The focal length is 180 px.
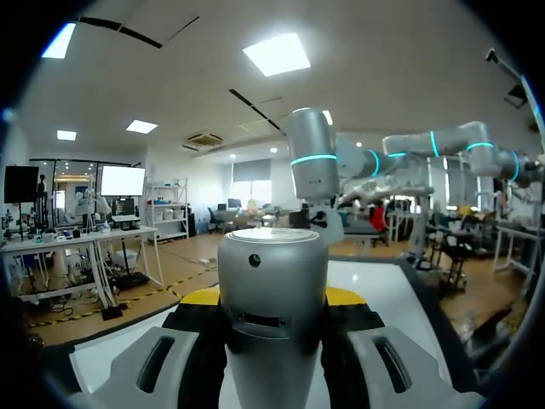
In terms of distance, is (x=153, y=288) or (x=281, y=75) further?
(x=281, y=75)

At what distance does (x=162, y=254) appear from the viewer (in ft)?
9.943

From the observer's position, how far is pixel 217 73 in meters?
1.701

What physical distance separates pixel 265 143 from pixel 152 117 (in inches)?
110.48

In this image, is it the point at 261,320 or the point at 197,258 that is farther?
the point at 197,258

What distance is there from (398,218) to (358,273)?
447.9cm

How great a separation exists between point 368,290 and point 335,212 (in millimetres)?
297

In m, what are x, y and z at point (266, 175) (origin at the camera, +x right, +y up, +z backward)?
(-0.317, 1.069, -5.342)

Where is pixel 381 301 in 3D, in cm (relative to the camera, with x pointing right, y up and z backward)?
(28.1, -24.2, -37.8)

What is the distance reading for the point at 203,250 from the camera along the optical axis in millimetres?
3585

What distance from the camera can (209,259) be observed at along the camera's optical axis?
9.911 ft

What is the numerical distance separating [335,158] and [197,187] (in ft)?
18.400

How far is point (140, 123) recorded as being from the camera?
7.997ft

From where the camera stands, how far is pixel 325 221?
33.3 centimetres

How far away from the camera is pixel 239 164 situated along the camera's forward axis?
5.646m

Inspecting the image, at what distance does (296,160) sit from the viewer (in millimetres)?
346

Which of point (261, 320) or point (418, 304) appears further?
point (418, 304)
